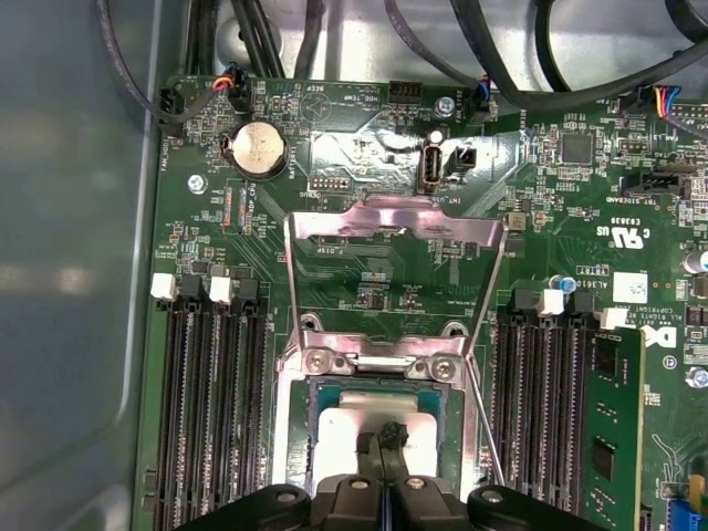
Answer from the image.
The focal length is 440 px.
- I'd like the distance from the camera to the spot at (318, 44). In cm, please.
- Approximately 18.9 centimeters.
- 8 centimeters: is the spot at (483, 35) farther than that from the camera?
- Yes.
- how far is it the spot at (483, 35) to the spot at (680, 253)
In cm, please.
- Approximately 11.6 centimeters.
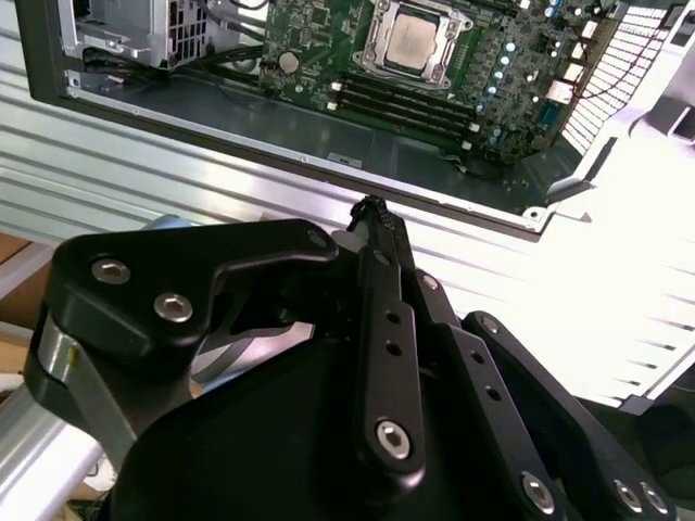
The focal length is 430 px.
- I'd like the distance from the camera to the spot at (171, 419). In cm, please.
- Approximately 6.3 centimeters.
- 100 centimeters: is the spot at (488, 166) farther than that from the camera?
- No.
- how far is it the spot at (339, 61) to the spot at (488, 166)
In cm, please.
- Approximately 19.1 centimeters.
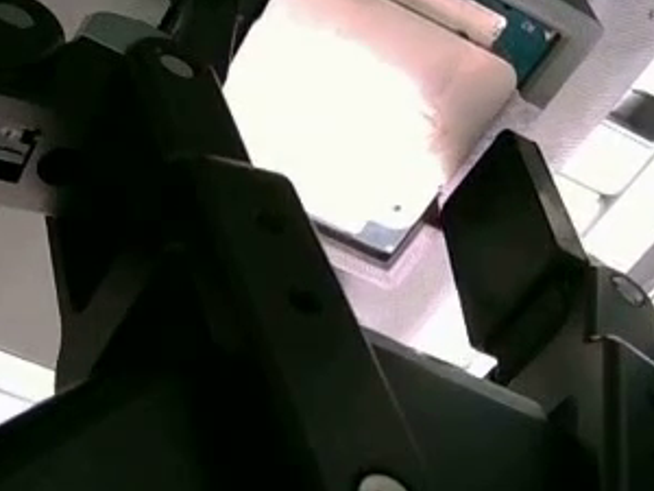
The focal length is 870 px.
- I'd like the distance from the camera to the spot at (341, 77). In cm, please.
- Approximately 13.9 centimeters.
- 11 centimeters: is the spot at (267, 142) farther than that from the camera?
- Yes.
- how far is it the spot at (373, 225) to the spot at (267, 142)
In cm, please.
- Approximately 2.7 centimeters.
